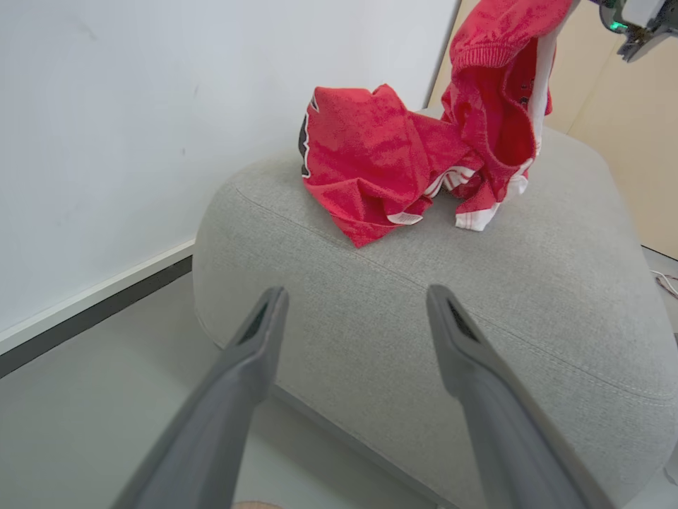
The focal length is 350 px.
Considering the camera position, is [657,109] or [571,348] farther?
[657,109]

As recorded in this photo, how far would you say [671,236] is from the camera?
3.649 feet

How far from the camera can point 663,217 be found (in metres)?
1.097

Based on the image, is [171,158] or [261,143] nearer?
[171,158]

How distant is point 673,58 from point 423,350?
124.0cm

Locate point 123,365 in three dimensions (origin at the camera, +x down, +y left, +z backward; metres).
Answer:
(0.176, 0.341, -0.544)

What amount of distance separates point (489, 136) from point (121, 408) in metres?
0.583

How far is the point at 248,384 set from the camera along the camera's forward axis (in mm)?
80

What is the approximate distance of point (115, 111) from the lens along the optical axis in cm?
48.0

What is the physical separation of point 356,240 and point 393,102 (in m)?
0.140

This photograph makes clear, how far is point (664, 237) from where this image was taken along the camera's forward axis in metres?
1.126

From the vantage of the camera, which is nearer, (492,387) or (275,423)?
(492,387)

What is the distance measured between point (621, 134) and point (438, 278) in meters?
1.163

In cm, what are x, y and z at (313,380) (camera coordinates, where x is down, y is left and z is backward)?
(14.4, 2.8, -38.9)

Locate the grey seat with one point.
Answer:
[426, 319]

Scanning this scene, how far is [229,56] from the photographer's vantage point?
60.1 centimetres

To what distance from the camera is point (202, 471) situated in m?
0.058

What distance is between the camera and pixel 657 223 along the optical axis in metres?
1.114
